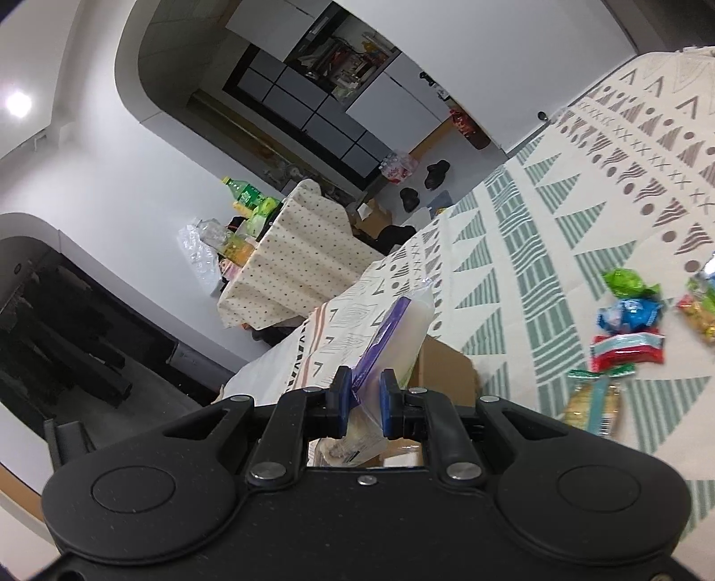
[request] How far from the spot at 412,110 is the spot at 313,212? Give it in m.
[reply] 1.85 m.
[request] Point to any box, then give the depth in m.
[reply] 443,371, 0.29 m
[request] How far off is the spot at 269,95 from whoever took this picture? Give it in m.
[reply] 2.81 m.
